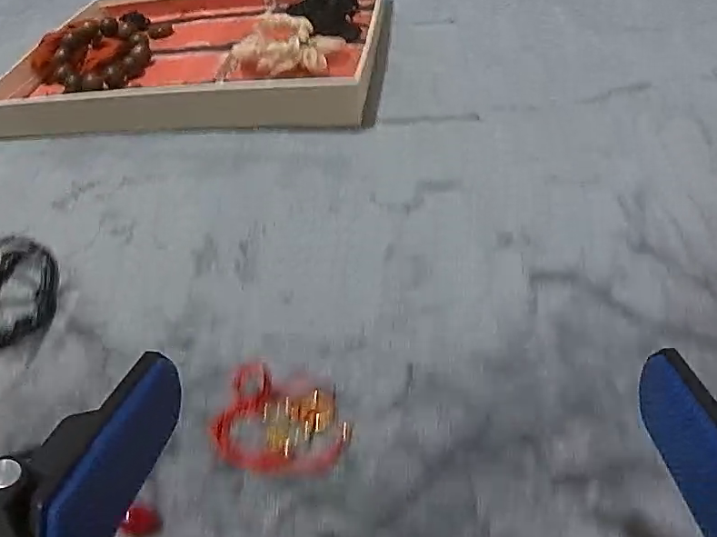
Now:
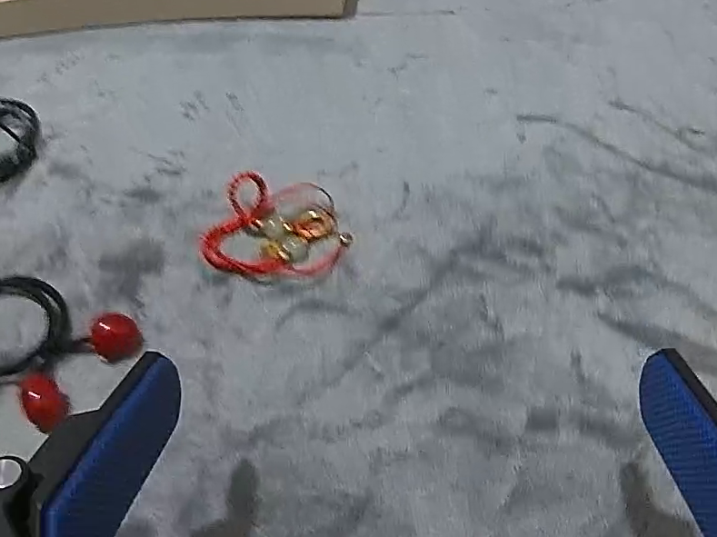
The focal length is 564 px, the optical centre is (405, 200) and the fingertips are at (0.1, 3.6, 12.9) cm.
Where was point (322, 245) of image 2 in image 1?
[324, 436]
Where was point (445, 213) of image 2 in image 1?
[446, 403]
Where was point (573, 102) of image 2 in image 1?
[594, 247]
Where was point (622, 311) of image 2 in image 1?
[611, 507]
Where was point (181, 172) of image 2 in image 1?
[191, 342]
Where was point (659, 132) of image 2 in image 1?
[682, 281]
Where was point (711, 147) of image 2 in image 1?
out of view
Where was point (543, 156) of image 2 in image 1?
[553, 330]
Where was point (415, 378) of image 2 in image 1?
out of view
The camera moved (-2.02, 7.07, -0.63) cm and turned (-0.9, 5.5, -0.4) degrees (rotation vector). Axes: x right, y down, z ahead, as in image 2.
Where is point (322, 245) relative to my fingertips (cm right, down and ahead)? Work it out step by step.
Same point in image 1: (324, 436)
Lens distortion: too large to triangulate
Depth by eye ≈ 20.6 cm
Right of the camera = (x − centre x) × depth ÷ focal length = (322 − 405) × 20.6 ÷ 564 = -3.0 cm
Down from the camera = (y − centre y) × depth ÷ focal length = (245 − 200) × 20.6 ÷ 564 = 1.6 cm
Offset = (right, down, depth) − fingertips = (-3.0, 1.6, 20.6) − (0.1, 3.6, 12.9) = (-3.1, -2.0, 7.7) cm
Would the fingertips close on that exact spot? no
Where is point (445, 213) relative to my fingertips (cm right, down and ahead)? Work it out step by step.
Same point in image 1: (446, 403)
Lens distortion: small
Corrected for the turn = (446, 403) rotated by (0.9, -5.5, 0.4) degrees = (390, 393)
Shift in y = 393 − 213 = 180 px
Pixels from centre = 393 − 200 = 193 px
Depth = (focal length × move down − pixels from centre × move ahead) ÷ shift = (564 × 7.07 − 193 × (-0.63)) ÷ 180 = (3987.48 − (-121.59)) ÷ 180 = 4109.07 ÷ 180 = 22.8 cm
Right of the camera = (x − centre x) × depth ÷ focal length = (445 − 405) × 22.8 ÷ 564 = 1.6 cm
Down from the camera = (y − centre y) × depth ÷ focal length = (213 − 200) × 22.8 ÷ 564 = 0.5 cm
Offset = (right, down, depth) − fingertips = (1.6, 0.5, 22.8) − (0.1, 3.6, 12.9) = (1.5, -3.1, 9.9) cm
Would the fingertips close on that exact spot? no
